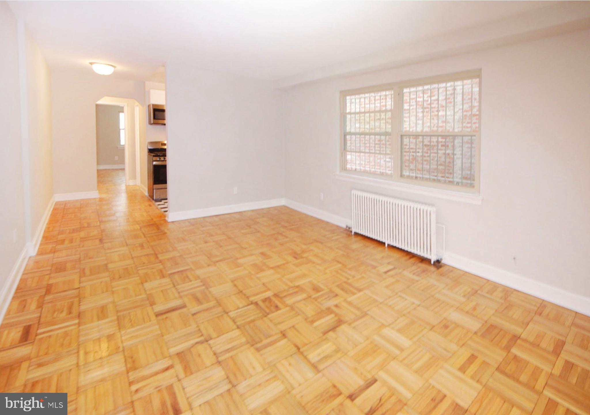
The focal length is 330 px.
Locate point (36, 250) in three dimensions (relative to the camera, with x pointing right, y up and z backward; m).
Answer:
(-2.93, -0.48, -3.70)

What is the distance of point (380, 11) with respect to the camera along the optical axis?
8.68 feet

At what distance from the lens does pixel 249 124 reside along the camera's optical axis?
18.6 ft

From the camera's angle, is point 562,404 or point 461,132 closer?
point 562,404

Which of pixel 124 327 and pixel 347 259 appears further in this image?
pixel 347 259

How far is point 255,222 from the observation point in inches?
200

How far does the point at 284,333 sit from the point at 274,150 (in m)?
4.26

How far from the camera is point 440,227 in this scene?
3512 millimetres

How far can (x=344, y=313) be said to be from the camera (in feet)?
8.14

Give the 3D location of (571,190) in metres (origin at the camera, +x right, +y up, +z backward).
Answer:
(2.17, 0.14, -2.56)

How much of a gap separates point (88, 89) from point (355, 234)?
581cm

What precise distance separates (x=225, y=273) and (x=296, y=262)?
2.48ft

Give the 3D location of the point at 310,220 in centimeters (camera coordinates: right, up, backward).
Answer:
(24, -20, -523)

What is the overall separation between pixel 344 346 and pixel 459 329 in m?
0.86

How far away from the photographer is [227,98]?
5363 millimetres

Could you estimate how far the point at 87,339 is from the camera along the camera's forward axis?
6.98 feet

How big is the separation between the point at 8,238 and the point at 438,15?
13.0 ft

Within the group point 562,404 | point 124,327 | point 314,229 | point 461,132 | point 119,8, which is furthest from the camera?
point 314,229

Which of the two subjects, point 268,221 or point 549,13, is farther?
point 268,221

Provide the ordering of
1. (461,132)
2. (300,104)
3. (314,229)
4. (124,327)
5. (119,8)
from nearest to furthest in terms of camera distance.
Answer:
1. (124,327)
2. (119,8)
3. (461,132)
4. (314,229)
5. (300,104)

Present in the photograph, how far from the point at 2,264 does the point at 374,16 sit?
3563 millimetres

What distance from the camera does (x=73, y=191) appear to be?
6.54 meters

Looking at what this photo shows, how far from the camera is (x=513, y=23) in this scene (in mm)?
2568
